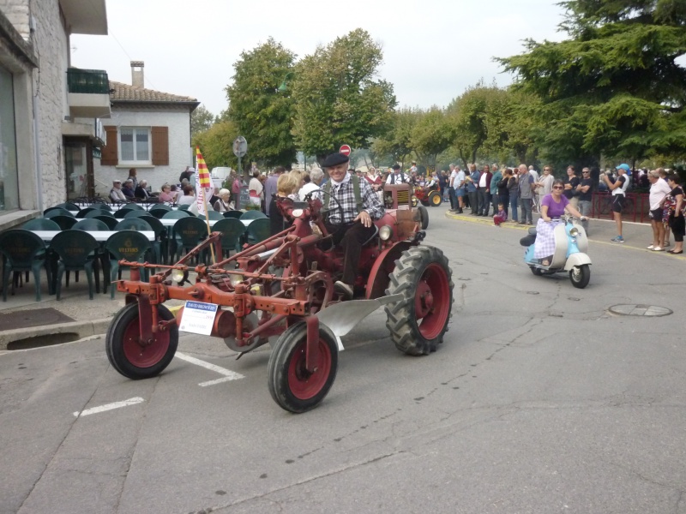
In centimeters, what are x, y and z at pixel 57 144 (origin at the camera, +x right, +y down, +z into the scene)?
(-735, -290, 1816)

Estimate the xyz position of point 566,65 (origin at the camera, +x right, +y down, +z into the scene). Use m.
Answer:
(7.52, -6.45, 23.77)

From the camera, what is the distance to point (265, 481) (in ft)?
14.0

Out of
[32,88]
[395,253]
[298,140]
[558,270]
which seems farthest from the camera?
[298,140]

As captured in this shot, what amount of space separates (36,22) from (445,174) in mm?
25017

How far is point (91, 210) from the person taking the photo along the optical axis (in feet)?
45.1

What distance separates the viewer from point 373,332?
8320mm

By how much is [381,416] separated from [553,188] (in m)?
8.14

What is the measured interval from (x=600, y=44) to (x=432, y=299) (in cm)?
1912

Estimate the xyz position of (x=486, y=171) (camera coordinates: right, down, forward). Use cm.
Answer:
(516, -307, 2538)

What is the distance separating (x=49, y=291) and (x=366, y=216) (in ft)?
20.4

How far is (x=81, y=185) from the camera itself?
24.1 meters

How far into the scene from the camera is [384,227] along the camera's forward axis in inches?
277

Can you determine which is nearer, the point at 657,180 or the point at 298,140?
the point at 657,180

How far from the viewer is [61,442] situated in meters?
4.96

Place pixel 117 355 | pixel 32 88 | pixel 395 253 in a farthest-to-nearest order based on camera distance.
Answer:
pixel 32 88 → pixel 395 253 → pixel 117 355

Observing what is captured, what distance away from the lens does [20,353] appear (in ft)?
25.0

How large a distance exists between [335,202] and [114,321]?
7.76ft

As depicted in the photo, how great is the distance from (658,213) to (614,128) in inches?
329

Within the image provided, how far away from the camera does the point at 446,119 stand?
5416cm

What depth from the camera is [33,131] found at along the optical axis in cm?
1412

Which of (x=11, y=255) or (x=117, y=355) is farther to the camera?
(x=11, y=255)

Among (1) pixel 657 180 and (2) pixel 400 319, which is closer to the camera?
(2) pixel 400 319
